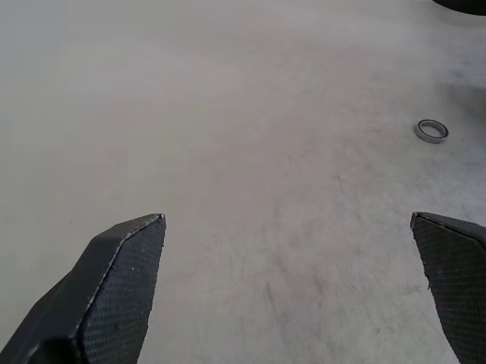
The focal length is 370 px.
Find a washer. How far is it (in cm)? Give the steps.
Pixel: (431, 129)
Opposite edges: (418, 122), (444, 139)
Size in the image = sqrt((444 - 418)^2 + (139 - 122)^2) = 31 px
Actual size ≈ 1.8 cm
Distance from the camera = focal length * actual size / size in the image = 370 * 1.8 / 31 = 21.5 cm
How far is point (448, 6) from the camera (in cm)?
34.0
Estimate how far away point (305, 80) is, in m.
0.246
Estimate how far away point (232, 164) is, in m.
0.192
